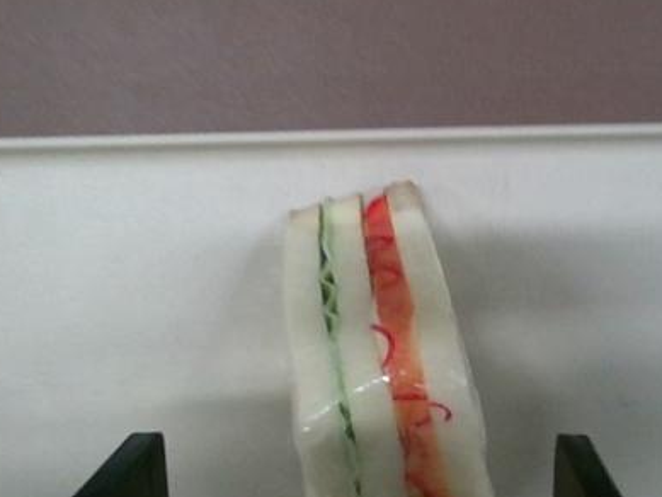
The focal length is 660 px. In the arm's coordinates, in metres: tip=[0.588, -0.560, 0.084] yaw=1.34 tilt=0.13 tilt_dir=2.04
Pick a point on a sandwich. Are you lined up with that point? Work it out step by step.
Sandwich: pixel (385, 411)
Spot straight below the gripper: (364, 430)
Offset right in the picture ≈ 0.006 m
Offset up in the picture ≈ 0.004 m
Picture right, in the arm's axes = (cos(yaw), sin(yaw)) = (cos(1.34), sin(1.34)) = (0.229, 0.973)
Picture up, in the arm's axes = (-sin(yaw), cos(yaw)) = (-0.973, 0.229)
Move = offset right · picture right + offset up · picture up = 0.006 · (0.229, 0.973) + 0.004 · (-0.973, 0.229) = (-0.003, 0.007) m
Target = tip + move = (0.588, -0.560) + (-0.003, 0.007) = (0.585, -0.553) m
Length of the move = √((-0.003)² + 0.007²) = 0.008 m
Lined up (within 0.02 m)? 0.008 < 0.02, so yes
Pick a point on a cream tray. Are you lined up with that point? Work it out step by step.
Cream tray: pixel (72, 257)
Spot straight below the gripper: (364, 430)
Offset right in the picture ≈ -0.099 m
Offset up in the picture ≈ 0.038 m
Picture right, in the arm's axes = (cos(yaw), sin(yaw)) = (cos(1.34), sin(1.34)) = (0.229, 0.973)
Picture up, in the arm's axes = (-sin(yaw), cos(yaw)) = (-0.973, 0.229)
Move = offset right · picture right + offset up · picture up = -0.099 · (0.229, 0.973) + 0.038 · (-0.973, 0.229) = (-0.060, -0.088) m
Target = tip + move = (0.588, -0.560) + (-0.060, -0.088) = (0.528, -0.648) m
Length of the move = √((-0.060)² + (-0.088)²) = 0.107 m
Lined up (within 0.02 m)? 0.107 ≥ 0.02, so no
